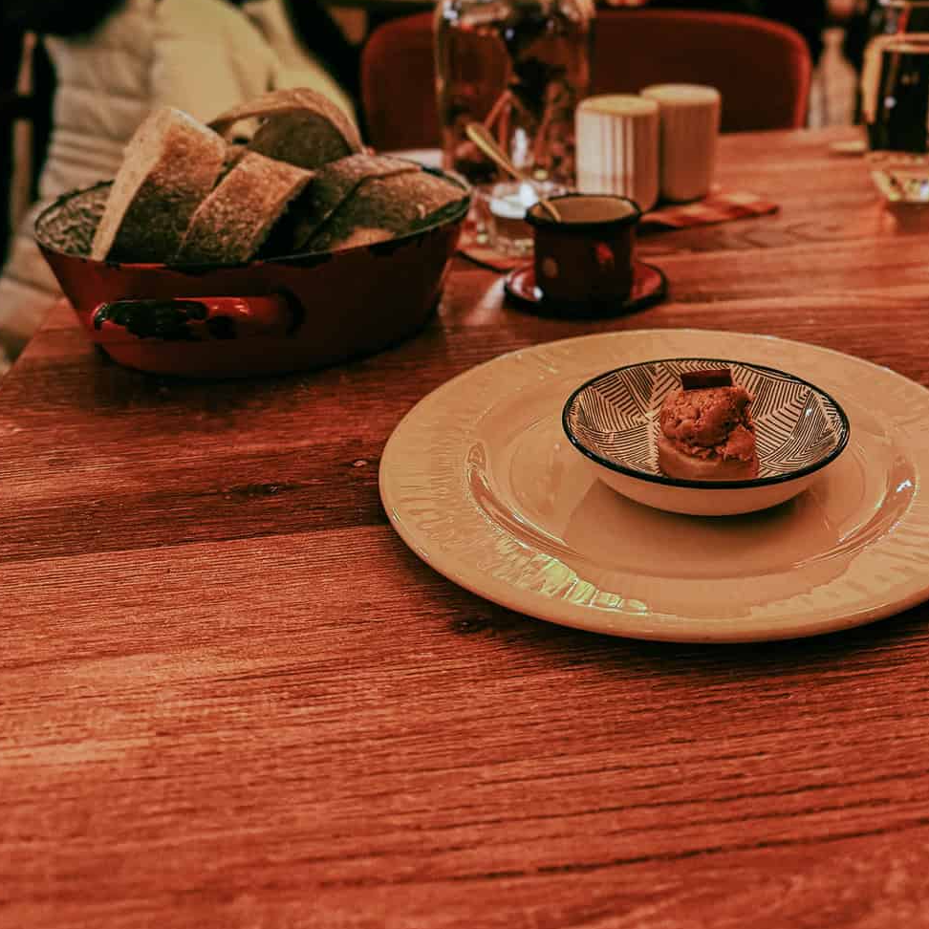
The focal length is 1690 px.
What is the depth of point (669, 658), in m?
0.61
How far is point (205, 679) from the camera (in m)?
0.61
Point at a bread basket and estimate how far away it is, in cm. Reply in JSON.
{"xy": [248, 295], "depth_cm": 77.0}
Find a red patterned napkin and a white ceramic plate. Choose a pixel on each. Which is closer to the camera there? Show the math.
Red patterned napkin: pixel (650, 224), depth ≈ 103.7 cm
White ceramic plate: pixel (673, 564), depth ≈ 64.0 cm
Compare the depths: 64.0 < 103.7
Answer: white ceramic plate
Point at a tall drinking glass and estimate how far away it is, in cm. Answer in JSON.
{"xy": [922, 92], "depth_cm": 104.0}
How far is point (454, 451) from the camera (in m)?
0.71
